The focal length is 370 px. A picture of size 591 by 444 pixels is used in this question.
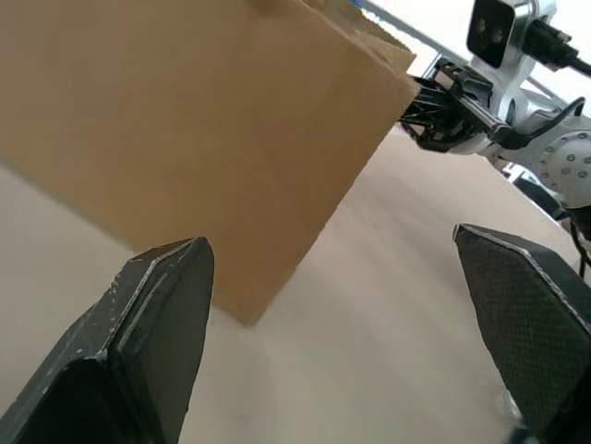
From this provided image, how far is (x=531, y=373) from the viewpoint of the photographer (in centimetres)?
6.7

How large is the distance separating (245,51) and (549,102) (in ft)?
0.91

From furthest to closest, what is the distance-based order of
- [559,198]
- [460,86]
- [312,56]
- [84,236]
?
[559,198] → [460,86] → [84,236] → [312,56]

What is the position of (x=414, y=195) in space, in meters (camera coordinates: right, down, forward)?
(0.150, -0.034, 0.456)

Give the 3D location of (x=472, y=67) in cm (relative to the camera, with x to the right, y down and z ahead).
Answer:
(12.6, -11.0, 25.5)

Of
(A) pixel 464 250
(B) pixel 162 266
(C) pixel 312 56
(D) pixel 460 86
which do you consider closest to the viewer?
(B) pixel 162 266

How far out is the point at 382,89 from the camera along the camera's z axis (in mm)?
127

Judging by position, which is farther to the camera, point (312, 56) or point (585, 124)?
point (585, 124)

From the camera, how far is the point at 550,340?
62mm

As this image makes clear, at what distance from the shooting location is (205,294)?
9.3 centimetres

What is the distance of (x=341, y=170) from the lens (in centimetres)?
14.5

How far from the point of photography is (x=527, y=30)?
0.22m

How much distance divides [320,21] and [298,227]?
0.08m

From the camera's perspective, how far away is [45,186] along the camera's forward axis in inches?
7.57

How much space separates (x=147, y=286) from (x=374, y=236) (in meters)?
0.28

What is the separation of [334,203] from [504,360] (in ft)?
0.29

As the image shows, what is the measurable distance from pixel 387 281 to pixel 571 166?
17.8cm

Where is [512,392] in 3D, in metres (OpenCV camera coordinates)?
(0.045, 0.035, 0.074)

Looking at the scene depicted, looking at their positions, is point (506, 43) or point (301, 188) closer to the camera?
point (301, 188)

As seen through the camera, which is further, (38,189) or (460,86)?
(460,86)

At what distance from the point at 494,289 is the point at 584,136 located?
291mm

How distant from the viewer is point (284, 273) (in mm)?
177

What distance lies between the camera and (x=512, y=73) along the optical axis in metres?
0.24
